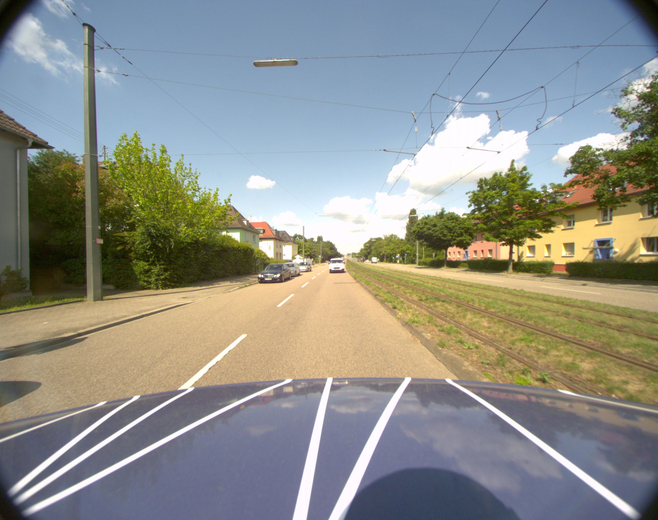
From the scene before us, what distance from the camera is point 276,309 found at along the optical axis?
320 inches

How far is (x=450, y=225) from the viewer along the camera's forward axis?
35631 mm

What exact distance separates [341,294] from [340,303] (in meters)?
2.44

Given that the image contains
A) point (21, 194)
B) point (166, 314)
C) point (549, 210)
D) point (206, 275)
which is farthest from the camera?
point (549, 210)

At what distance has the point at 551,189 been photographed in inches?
852

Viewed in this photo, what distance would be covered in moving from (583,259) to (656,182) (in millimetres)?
14658

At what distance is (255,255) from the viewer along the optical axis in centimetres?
3036

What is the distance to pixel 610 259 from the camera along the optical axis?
66.2 ft

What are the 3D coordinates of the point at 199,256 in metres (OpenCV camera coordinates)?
(-9.13, -0.43, 16.19)

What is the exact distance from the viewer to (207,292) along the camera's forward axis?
1314 centimetres

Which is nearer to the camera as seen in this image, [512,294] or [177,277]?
[512,294]

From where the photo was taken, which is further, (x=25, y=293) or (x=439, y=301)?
(x=25, y=293)

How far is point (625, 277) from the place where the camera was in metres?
15.9

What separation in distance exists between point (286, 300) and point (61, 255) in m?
13.4

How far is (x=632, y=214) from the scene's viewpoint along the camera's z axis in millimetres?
18672

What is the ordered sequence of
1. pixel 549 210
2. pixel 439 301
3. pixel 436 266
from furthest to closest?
pixel 436 266, pixel 549 210, pixel 439 301

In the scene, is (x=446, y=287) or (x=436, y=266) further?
(x=436, y=266)

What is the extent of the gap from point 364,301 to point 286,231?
7209 cm

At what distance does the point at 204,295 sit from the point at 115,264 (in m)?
5.34

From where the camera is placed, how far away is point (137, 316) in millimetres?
7340

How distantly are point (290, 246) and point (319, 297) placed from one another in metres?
65.6

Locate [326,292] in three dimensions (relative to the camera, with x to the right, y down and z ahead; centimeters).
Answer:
(-18, 154, 1204)

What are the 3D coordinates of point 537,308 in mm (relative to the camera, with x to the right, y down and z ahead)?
(6704, 1471, 7480)
